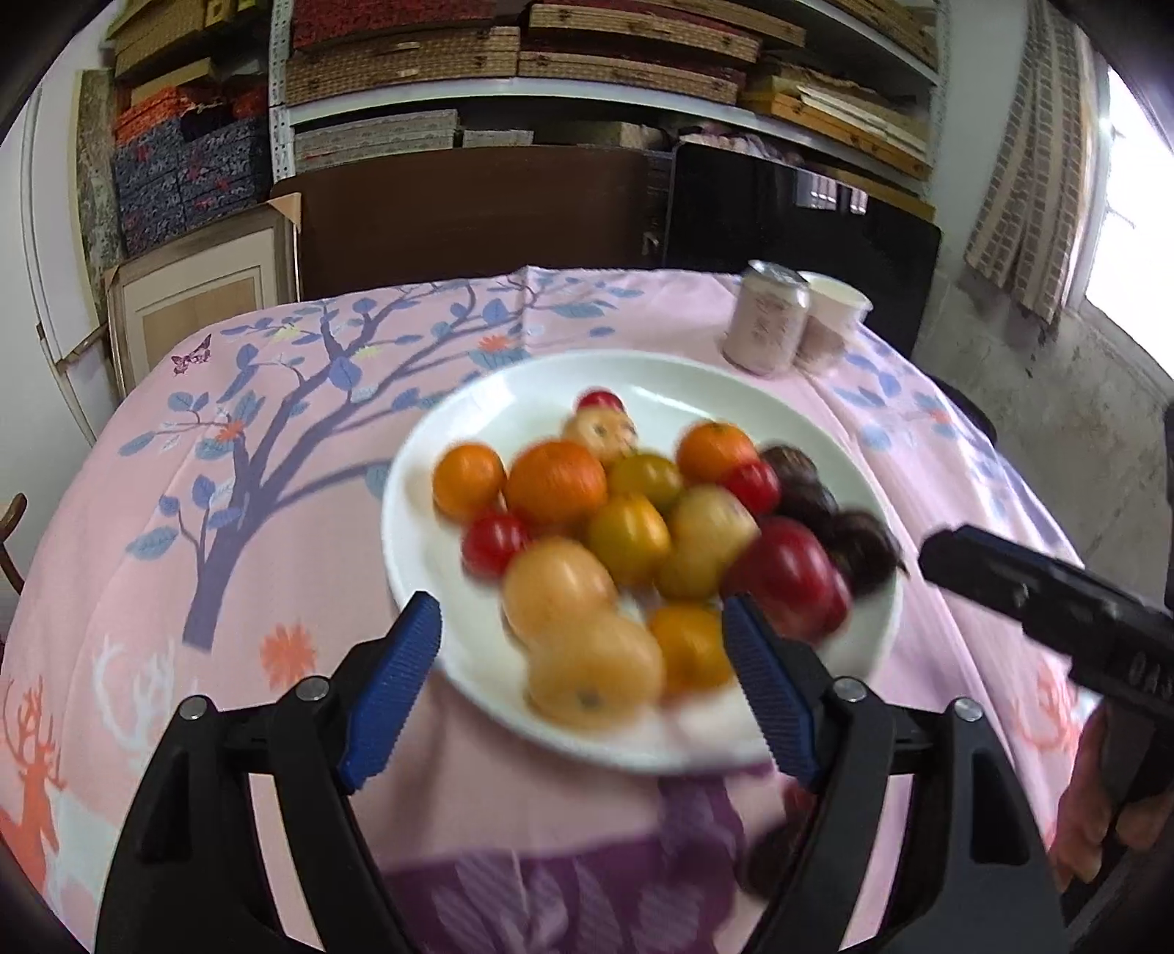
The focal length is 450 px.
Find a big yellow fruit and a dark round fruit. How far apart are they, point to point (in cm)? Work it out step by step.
Big yellow fruit: pixel (629, 541), depth ≈ 17.6 cm
Dark round fruit: pixel (862, 548), depth ≈ 17.3 cm
Gap across the image ≈ 10.8 cm
Depth gap = 17.6 − 17.3 = 0.3 cm
Total distance = √(gap across the image² + depth gap²) = √(10.8² + 0.3²) = 10.8 cm
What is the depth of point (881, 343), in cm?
44.3
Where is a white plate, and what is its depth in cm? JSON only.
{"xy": [519, 405], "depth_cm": 26.8}
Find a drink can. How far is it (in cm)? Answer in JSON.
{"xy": [772, 306], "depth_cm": 32.5}
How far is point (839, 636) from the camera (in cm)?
17.3
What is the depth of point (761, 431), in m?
0.28
